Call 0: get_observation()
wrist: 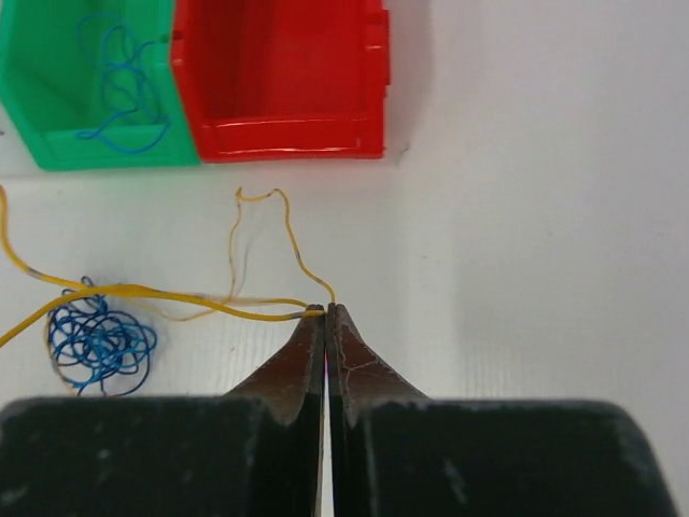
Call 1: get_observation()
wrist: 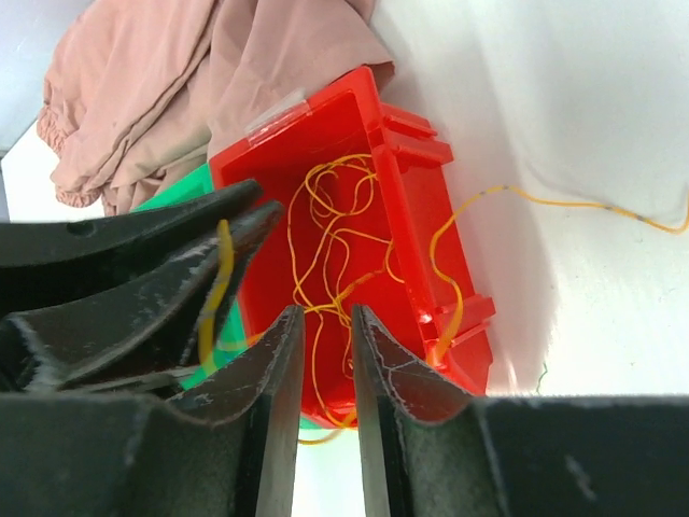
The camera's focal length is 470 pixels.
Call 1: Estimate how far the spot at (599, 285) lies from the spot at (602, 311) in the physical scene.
around 1.3 cm
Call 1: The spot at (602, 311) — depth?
around 22.9 cm
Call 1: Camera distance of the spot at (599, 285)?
around 22.9 cm
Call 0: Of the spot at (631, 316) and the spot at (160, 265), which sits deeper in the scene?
the spot at (160, 265)
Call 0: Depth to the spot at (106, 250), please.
around 33.1 cm
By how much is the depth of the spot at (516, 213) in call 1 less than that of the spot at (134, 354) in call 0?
5.8 cm
